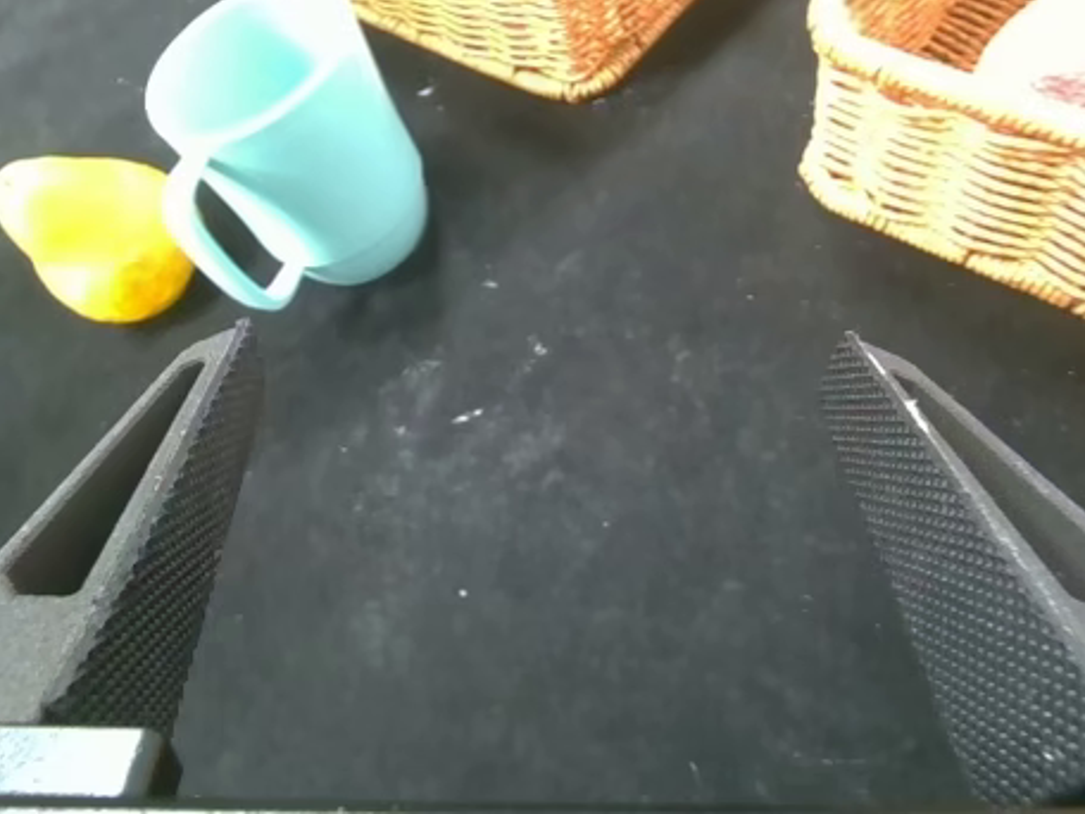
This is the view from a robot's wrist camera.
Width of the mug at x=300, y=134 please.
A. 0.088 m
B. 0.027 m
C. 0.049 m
A. 0.088 m
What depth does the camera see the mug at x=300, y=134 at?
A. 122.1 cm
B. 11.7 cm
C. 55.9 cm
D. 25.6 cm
D. 25.6 cm
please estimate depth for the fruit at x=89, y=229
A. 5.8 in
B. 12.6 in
B. 12.6 in
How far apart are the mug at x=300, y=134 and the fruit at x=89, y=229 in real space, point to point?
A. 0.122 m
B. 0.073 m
A. 0.122 m
